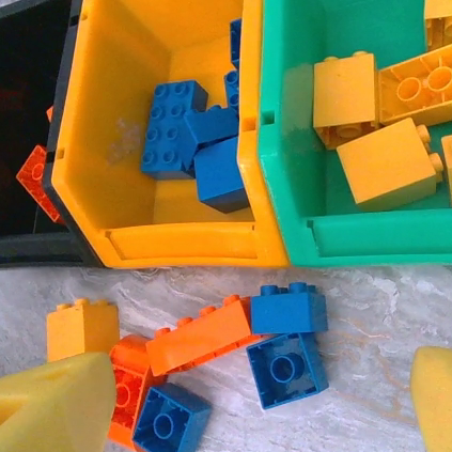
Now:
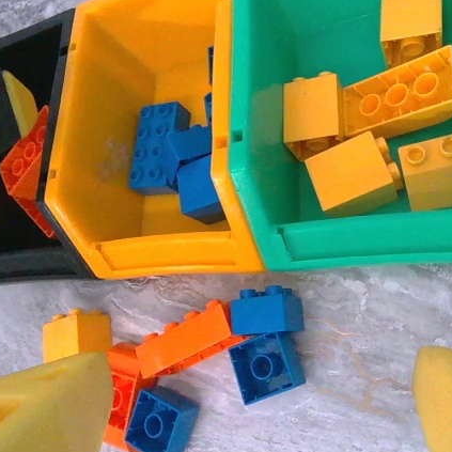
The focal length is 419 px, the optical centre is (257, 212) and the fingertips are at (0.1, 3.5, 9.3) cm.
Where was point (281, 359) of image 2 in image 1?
[304, 361]
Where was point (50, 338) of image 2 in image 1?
[54, 328]
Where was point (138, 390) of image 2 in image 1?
[147, 388]
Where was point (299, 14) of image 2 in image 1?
out of view
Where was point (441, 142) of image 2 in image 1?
out of view
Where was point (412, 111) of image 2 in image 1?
out of view
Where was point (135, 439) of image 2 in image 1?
[143, 439]
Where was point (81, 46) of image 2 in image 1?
[93, 15]
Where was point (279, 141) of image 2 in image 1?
[308, 126]
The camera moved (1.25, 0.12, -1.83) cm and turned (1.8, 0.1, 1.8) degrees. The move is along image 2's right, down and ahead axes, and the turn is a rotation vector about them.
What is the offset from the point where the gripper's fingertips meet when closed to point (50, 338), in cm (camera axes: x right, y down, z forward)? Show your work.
Match in image 1: (54, 328)
Lens distortion: small
Corrected for the turn = (54, 328) rotated by (-1.8, -0.1, -1.8) degrees = (55, 349)
Shift in y = 349 - 338 = 11 px
Pixels from centre = 349 - 212 = 137 px
Depth = (focal length * move down - pixels from centre * move ahead) / shift = (419 * 0.12 - 137 * (-1.83)) / 11 = (50.28 - (-250.71)) / 11 = 300.99 / 11 = 27.4 cm
Right of the camera: about -13.7 cm
Down from the camera: about 8.3 cm
From the fingertips = (right, down, depth) - fingertips = (-13.7, 8.3, 27.4) - (0.1, 3.5, 9.3) = (-13.8, 4.8, 18.1) cm
Between the fingers? no
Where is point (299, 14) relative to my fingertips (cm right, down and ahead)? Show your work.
Match in image 1: out of view, so can't triangulate
Estimated depth: about 26.9 cm
Right of the camera = (x - centre x) * depth / focal length = (299 - 257) * 26.9 / 419 = 2.7 cm
Down from the camera = (y - centre y) * depth / focal length = (14 - 212) * 26.9 / 419 = -12.7 cm
From the fingertips = (right, down, depth) - fingertips = (2.7, -12.7, 26.9) - (0.1, 3.5, 9.3) = (2.6, -16.2, 17.6) cm
Between the fingers? no
